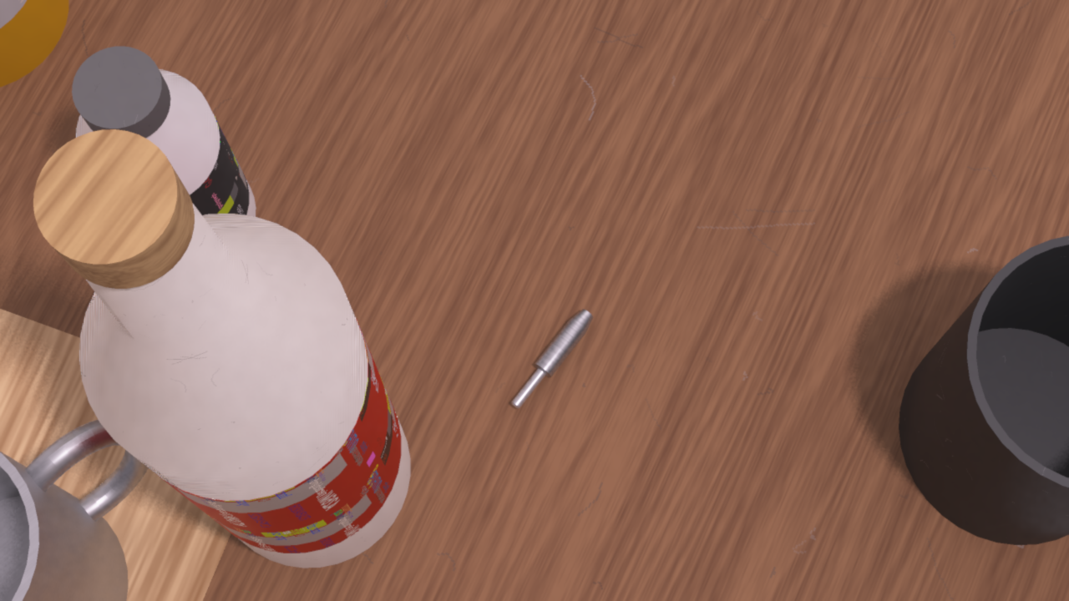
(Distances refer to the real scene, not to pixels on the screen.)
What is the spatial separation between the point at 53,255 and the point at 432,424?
17.0 cm

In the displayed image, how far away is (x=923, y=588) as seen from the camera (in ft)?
1.990

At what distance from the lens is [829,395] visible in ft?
2.063

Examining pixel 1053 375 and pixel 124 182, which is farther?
pixel 1053 375

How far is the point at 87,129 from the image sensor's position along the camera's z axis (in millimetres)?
554

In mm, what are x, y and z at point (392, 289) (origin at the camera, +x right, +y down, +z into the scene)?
(-57, -5, 643)

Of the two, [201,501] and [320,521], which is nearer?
[201,501]

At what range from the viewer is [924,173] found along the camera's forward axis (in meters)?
0.655

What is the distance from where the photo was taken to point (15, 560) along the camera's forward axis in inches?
23.99

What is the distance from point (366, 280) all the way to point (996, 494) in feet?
0.840

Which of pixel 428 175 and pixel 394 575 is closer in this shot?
pixel 394 575

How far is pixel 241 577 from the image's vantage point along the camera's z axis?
61.1 centimetres

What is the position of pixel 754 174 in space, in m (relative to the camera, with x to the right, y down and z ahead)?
(0.090, -0.051, 0.656)

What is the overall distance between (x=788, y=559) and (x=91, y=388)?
0.289 meters

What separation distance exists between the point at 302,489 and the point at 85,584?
12.4 cm

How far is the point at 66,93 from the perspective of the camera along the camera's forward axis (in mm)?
670

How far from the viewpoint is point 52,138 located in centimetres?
66.4
